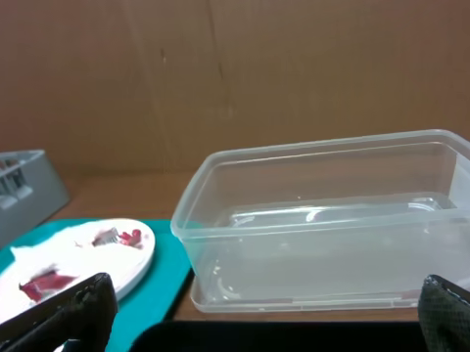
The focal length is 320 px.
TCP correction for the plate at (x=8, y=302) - 29.2 centimeters to the left / 20.8 centimeters down
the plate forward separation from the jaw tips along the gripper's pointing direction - 19.0 centimeters
